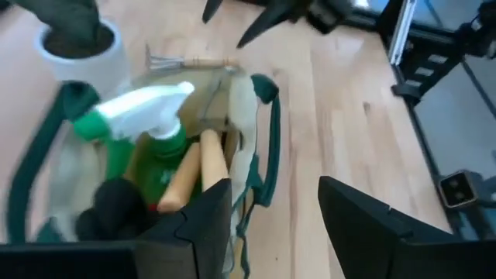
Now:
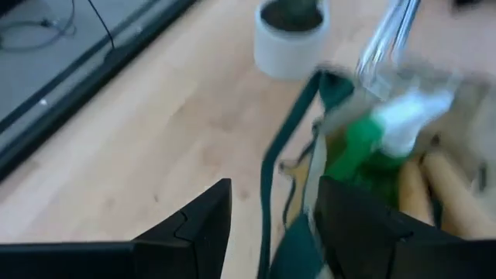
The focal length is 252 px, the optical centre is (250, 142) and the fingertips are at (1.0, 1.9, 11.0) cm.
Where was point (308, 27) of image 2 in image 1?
[103, 47]
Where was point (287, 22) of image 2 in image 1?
[75, 46]
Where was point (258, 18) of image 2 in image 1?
[40, 48]
